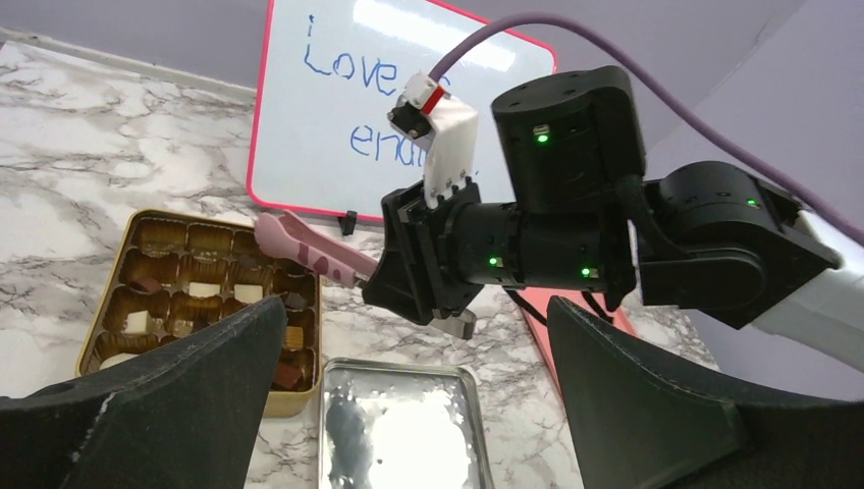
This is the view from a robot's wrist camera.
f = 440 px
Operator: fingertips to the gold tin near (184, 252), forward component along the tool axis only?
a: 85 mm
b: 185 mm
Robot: b: 185 mm
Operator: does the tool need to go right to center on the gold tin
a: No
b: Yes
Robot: a: No
